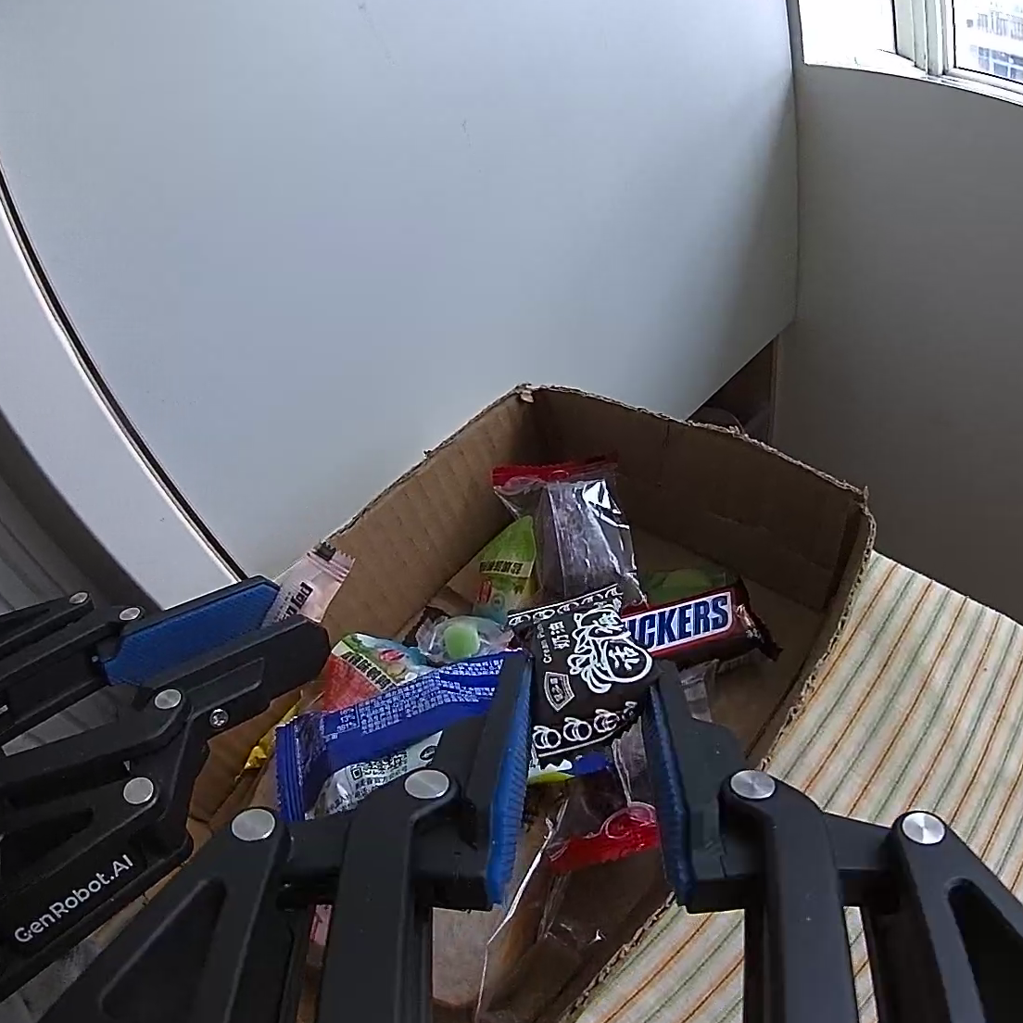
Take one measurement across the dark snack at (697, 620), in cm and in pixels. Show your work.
True size ≈ 2.3 cm
Edge pixels: (691, 596), (708, 660)
Apparent size = √((708 - 691)² + (660 - 596)²) = 66 px
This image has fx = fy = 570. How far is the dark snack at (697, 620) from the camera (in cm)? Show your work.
Distance from the camera = focal length · true size / apparent size = 570 · 2.3 / 66 = 19.9 cm
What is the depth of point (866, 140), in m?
0.403
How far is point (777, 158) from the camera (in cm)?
44.2
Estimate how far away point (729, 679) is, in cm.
20.1
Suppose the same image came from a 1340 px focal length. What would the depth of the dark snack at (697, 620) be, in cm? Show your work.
Distance from the camera = focal length · true size / apparent size = 1340 · 2.3 / 66 = 46.7 cm
